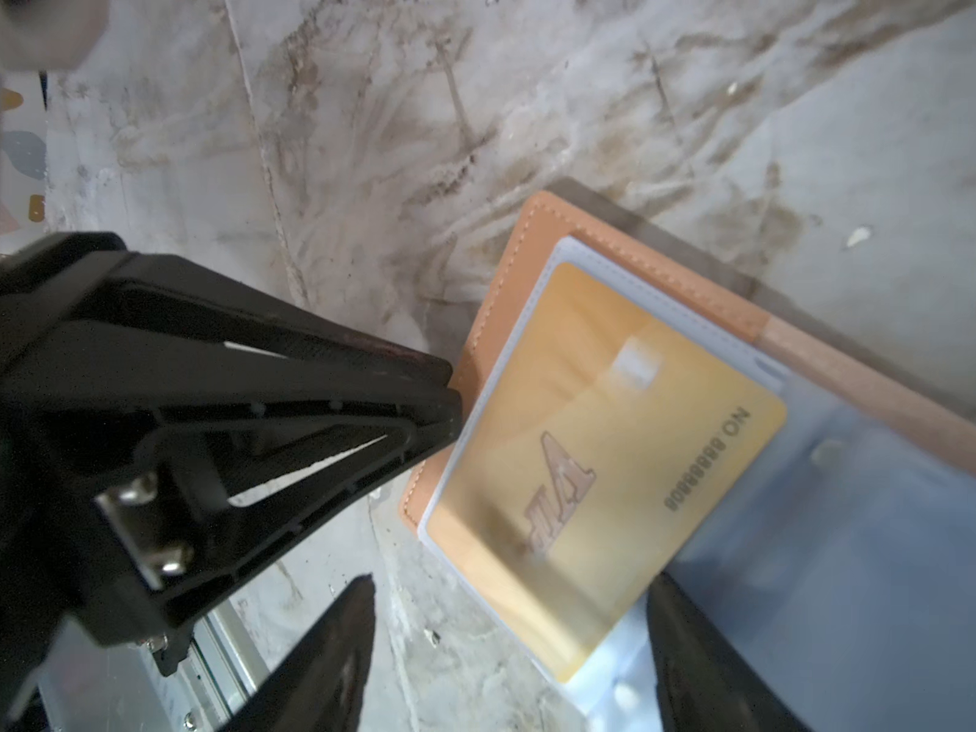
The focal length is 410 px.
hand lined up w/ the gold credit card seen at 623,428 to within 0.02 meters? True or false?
False.
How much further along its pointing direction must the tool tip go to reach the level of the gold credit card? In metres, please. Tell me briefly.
About 0.012 meters, forward only.
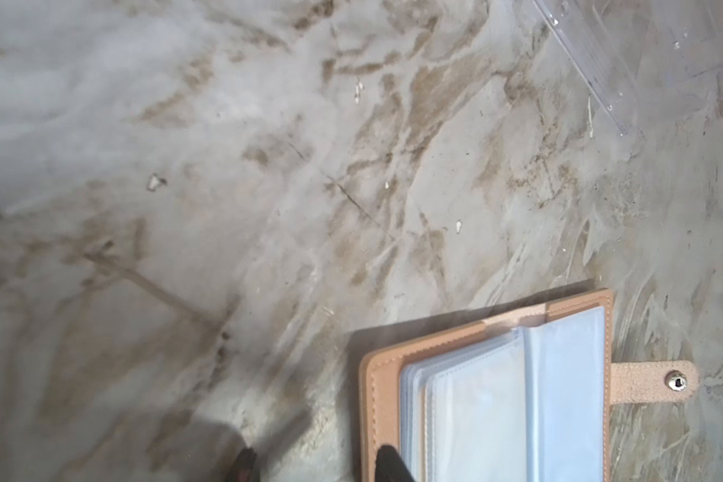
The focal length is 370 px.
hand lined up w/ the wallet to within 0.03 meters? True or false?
False.
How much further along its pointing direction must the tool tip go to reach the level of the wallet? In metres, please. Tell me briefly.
About 0.035 meters, forward only.
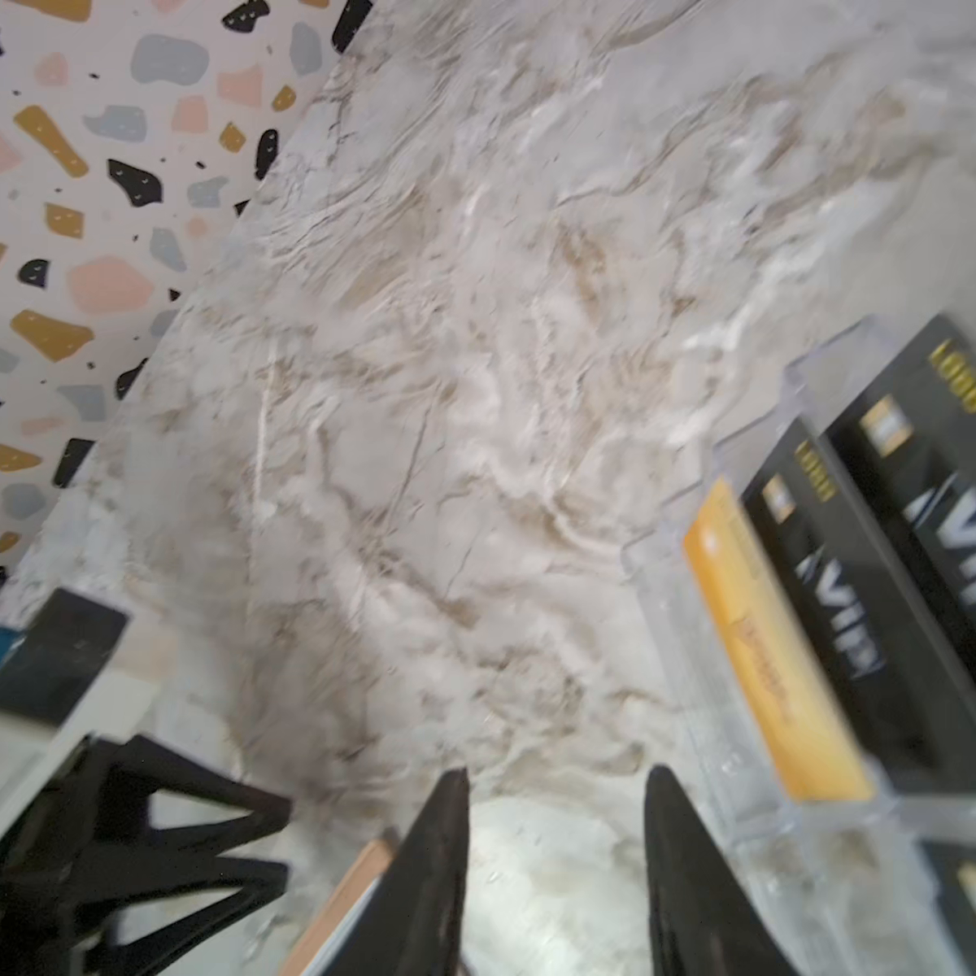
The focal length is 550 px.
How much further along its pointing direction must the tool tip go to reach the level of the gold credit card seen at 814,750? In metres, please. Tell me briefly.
About 0.043 meters, forward only.
